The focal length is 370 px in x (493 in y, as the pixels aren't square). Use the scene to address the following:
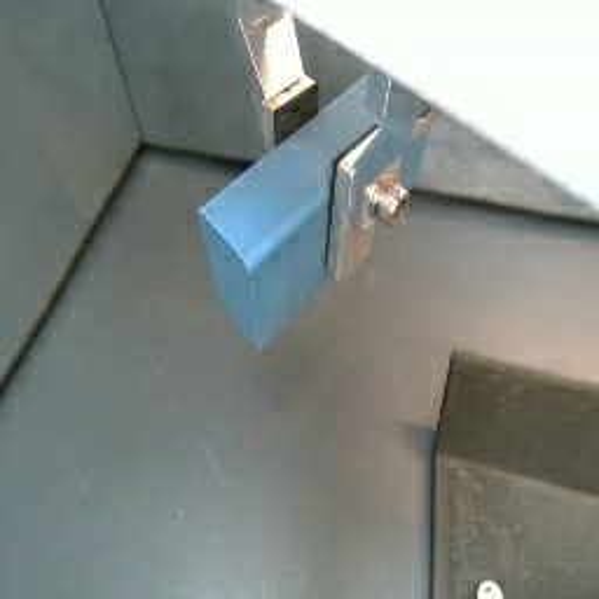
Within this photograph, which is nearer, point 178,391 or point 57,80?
point 178,391

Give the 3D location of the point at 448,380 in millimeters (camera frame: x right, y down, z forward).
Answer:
(77, 29, 181)

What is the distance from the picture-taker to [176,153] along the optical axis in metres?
0.317

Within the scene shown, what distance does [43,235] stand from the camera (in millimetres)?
245

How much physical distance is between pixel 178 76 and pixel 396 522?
0.949 feet

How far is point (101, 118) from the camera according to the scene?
289mm

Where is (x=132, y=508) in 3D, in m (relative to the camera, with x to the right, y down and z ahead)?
(-0.083, 0.080, 0.188)

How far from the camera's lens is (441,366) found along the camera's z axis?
217 millimetres

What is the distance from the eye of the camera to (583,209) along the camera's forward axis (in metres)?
0.255

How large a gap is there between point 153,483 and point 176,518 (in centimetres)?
2.0

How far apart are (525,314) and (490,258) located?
3.7cm

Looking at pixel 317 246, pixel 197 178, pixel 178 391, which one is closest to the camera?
pixel 317 246

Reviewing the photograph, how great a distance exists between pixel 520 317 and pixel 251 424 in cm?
17.5

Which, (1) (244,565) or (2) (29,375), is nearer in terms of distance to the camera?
(1) (244,565)

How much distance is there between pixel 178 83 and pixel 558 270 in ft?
0.992

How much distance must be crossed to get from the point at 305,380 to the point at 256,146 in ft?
0.504

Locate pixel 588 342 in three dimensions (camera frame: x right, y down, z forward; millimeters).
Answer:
(179, 19, 220)

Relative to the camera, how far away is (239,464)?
196mm

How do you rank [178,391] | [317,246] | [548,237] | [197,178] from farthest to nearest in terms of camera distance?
[197,178], [548,237], [178,391], [317,246]

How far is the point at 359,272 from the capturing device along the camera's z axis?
0.825 ft

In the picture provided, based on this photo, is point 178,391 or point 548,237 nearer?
point 178,391

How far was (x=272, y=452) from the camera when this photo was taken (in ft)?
0.651

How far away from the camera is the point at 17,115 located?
24.4 centimetres
